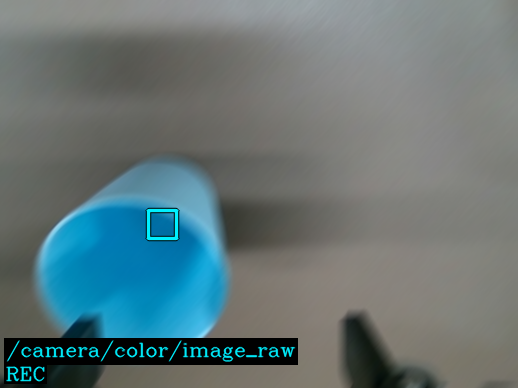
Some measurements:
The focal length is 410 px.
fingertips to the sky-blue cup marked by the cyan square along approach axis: 8 centimetres.
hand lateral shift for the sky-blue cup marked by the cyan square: Left: 4 centimetres.
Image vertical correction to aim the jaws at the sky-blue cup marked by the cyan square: Up.
